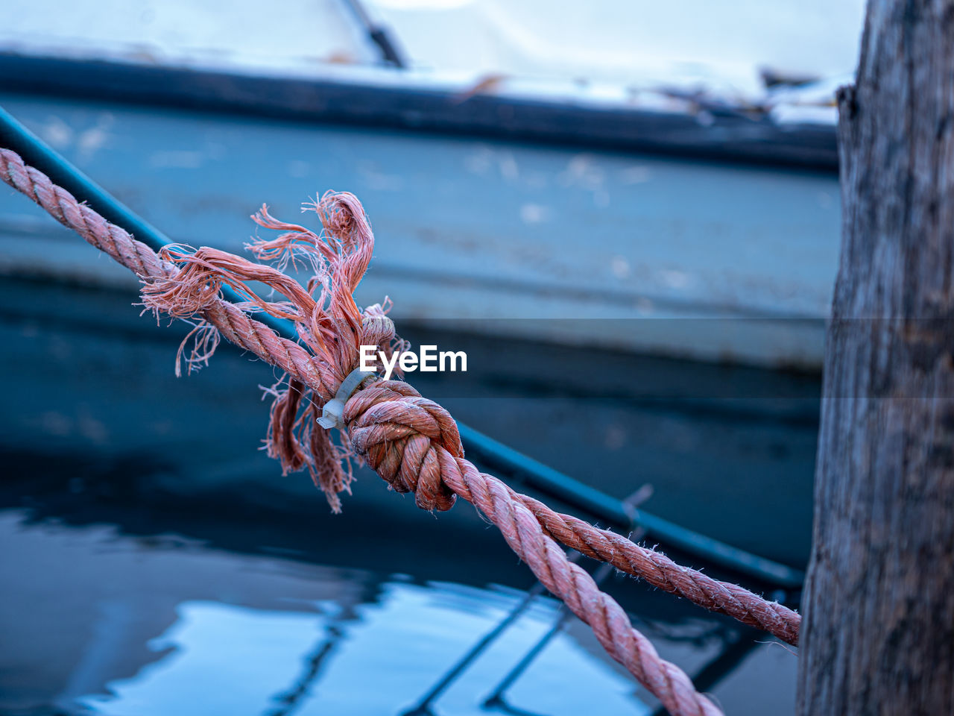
Measured from the camera, is the spot at (883, 178) farther than the spot at (414, 418)? (Y/N) N.
Determine whether the white zip tie located at (340, 399) is located at a distance greater than 30 centimetres from the camera. (Y/N) Y.
Distance from camera: which is greater, the spot at (909, 553) or the knot in rope located at (405, 440)? The knot in rope located at (405, 440).
Could you estimate how far the spot at (895, 444) is from the camera? Roughly is fine. Approximately 33 centimetres.
